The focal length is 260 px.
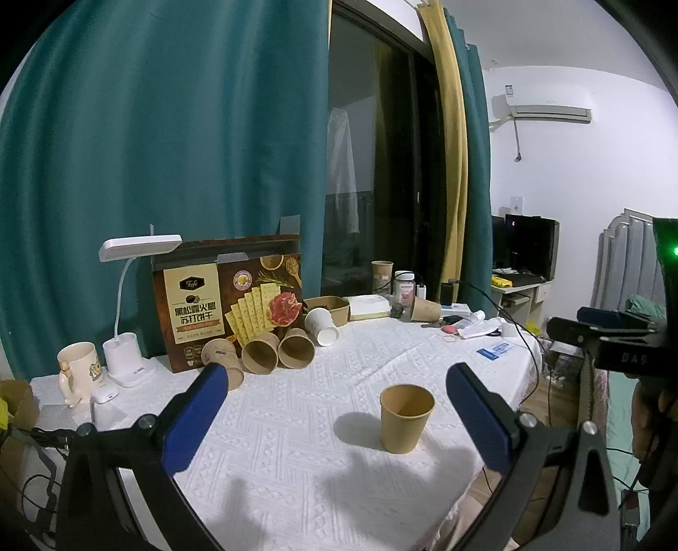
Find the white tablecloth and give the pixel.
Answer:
(297, 424)

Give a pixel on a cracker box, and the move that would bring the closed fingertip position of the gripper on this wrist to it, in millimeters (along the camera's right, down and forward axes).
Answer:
(229, 301), offset (-220, -10, 380)

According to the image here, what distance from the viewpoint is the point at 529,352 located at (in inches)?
20.33

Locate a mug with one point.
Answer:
[79, 370]

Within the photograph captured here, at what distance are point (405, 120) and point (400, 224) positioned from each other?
24.48 inches

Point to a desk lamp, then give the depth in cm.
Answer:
(124,359), 39.2 cm

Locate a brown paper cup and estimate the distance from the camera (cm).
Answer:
(405,418), 26.7 cm

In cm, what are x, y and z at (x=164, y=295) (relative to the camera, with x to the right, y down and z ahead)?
(-33.0, 1.3, 42.4)

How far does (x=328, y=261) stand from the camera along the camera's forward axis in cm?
170.5

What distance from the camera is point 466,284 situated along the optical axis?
1200 millimetres

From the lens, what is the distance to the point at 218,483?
0.749 feet

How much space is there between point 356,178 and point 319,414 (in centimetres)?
147.3

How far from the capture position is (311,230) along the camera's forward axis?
2.283 feet

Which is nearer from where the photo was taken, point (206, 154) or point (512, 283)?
point (206, 154)

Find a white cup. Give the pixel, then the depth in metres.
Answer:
(322, 326), 0.610 metres

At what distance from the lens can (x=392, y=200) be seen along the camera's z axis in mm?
1395

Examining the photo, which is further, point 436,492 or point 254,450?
point 254,450

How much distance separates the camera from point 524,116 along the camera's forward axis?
4.739 feet

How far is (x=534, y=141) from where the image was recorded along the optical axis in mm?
1479

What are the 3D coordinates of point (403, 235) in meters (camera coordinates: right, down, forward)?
(0.374, -0.296, 1.388)

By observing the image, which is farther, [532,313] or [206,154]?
[532,313]

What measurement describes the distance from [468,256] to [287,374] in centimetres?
109.2

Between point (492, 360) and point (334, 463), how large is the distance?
432 mm
